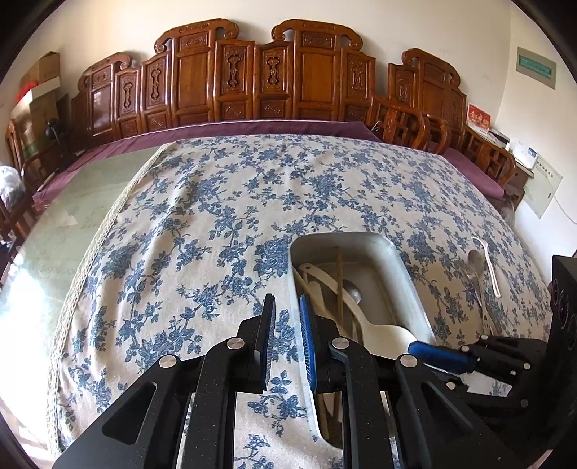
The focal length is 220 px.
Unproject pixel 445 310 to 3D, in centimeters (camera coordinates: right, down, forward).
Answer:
(21.2, 8.8, 23.6)

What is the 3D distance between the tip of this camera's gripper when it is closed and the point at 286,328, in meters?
0.104

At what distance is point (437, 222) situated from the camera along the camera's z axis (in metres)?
0.364

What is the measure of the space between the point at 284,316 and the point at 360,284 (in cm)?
10.2

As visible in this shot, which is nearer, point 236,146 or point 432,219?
point 432,219

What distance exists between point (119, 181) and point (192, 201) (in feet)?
0.885

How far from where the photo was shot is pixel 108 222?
315 millimetres

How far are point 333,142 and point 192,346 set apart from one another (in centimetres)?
60.3

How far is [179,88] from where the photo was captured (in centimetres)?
92.7

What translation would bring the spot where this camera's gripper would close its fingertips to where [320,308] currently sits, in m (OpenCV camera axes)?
(0.033, 0.030, 0.089)

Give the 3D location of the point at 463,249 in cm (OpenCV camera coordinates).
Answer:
(32.4, 0.7, 31.7)

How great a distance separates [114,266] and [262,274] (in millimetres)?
223

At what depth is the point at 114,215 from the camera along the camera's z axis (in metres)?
0.329

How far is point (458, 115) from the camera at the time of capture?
1.047 meters

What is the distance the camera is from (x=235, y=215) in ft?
1.108

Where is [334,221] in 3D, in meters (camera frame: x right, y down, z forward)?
(0.072, -0.037, 0.340)

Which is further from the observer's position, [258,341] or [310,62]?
[310,62]

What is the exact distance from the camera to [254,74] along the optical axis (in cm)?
94.5

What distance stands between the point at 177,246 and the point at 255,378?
267 mm

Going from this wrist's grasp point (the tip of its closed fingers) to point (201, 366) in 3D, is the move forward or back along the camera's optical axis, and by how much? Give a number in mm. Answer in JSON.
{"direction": "back", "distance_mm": 60}

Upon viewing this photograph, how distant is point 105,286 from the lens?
225 millimetres

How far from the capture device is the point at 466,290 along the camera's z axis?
0.256m

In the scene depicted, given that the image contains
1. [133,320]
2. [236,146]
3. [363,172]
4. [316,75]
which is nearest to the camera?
[133,320]

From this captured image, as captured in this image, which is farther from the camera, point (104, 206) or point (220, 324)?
point (104, 206)

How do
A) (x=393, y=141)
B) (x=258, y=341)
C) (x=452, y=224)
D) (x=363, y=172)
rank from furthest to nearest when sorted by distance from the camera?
(x=393, y=141) → (x=363, y=172) → (x=452, y=224) → (x=258, y=341)

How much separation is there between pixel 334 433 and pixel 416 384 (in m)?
0.154

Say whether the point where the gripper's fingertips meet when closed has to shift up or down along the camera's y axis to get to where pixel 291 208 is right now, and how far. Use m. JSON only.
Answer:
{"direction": "up", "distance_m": 0.095}
